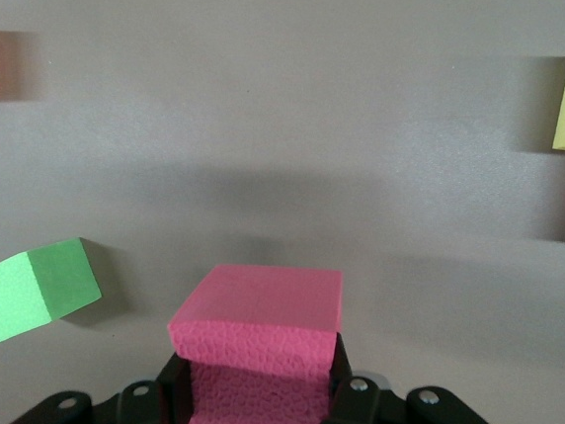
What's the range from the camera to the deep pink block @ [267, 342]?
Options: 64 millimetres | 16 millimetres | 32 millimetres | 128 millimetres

128 millimetres

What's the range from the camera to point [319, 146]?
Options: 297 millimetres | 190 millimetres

297 millimetres

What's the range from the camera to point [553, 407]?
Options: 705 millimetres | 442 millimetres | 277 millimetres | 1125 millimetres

277 millimetres

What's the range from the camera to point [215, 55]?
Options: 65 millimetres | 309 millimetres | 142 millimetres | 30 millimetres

309 millimetres

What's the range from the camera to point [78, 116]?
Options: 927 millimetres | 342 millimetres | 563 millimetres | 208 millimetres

342 millimetres

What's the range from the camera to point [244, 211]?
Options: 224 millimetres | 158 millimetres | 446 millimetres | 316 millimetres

316 millimetres

